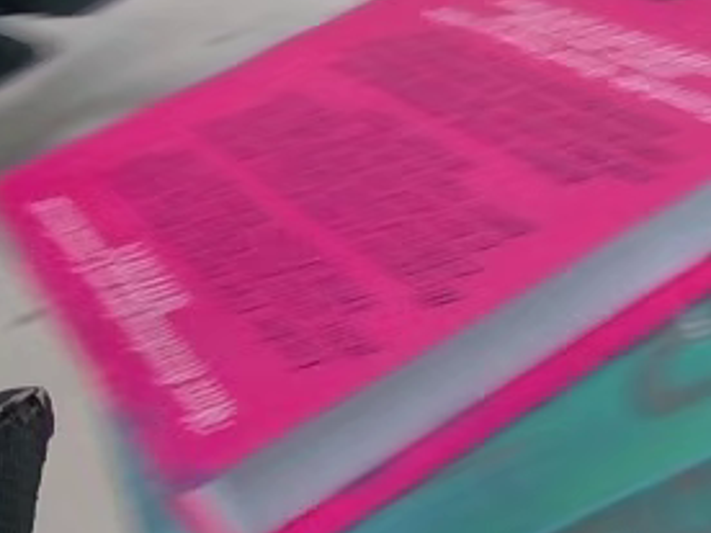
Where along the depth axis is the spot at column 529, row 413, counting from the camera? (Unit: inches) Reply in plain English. The spot at column 529, row 413 is at a depth of 8.5 in.
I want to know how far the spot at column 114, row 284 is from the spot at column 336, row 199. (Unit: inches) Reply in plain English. Straight-line distance, the spot at column 114, row 284 to the spot at column 336, row 199: 2.2 in.
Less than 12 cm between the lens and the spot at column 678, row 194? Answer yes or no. No.
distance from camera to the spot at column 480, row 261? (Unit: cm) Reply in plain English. The estimated depth of the spot at column 480, row 261 from the camera is 21.6 cm.
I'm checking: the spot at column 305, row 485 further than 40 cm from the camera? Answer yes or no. No.
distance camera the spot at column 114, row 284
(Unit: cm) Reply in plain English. The depth of the spot at column 114, row 284 is 24.1 cm.
